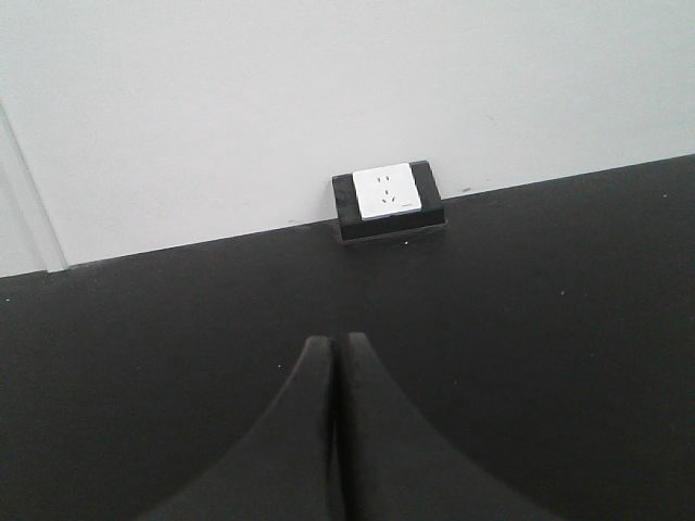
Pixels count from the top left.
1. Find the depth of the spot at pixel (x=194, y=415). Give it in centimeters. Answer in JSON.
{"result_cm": 47.6}
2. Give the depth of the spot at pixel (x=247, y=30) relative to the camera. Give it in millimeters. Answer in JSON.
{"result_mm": 710}
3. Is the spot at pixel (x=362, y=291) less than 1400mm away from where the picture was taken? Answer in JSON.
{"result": true}
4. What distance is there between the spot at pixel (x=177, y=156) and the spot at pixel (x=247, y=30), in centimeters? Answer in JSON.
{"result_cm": 20.3}
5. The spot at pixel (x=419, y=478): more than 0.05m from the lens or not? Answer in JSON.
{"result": true}
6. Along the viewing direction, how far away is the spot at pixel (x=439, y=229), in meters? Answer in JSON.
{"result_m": 0.733}
